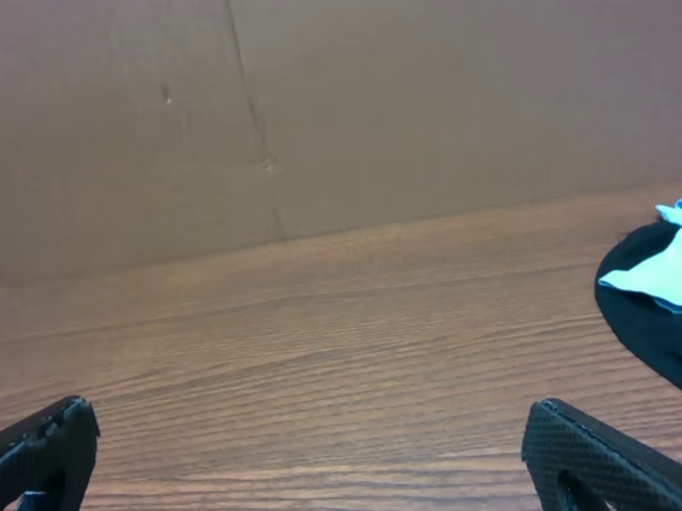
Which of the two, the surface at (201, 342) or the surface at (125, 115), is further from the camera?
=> Probably the surface at (125, 115).
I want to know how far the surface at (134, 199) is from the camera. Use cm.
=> 61.3 centimeters or so.
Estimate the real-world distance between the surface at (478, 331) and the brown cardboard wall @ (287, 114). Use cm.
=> Around 34.2 centimeters, point to point.
